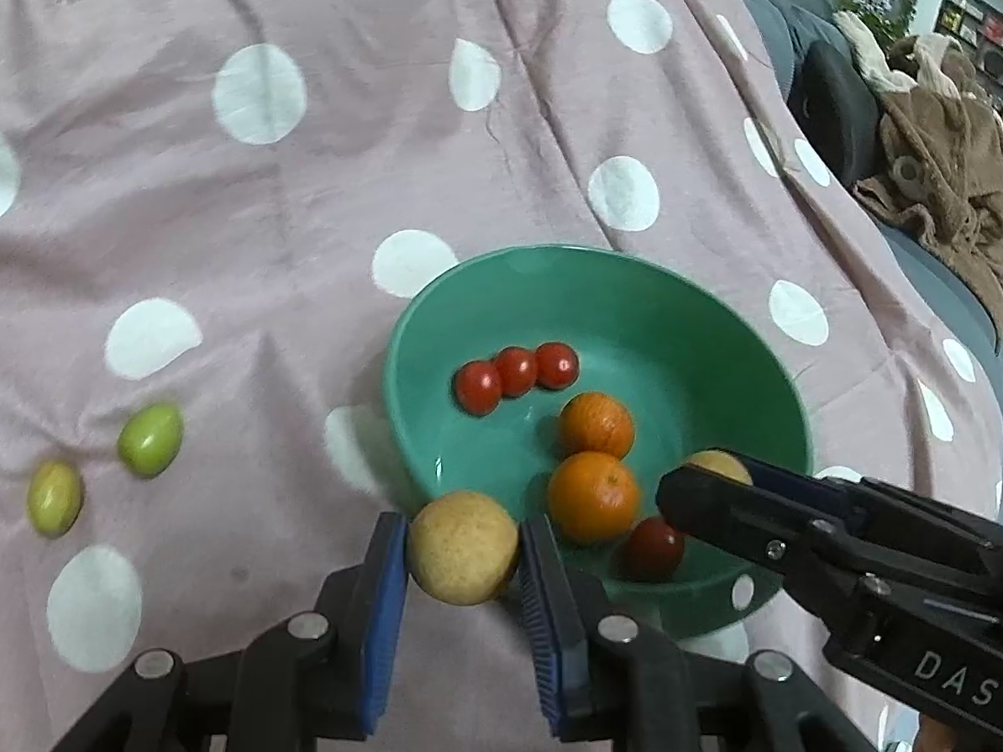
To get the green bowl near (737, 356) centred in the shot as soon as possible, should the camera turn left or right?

Right.

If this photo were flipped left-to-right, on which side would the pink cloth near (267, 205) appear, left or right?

Right.

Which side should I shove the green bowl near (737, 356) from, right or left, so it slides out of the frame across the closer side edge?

Left.

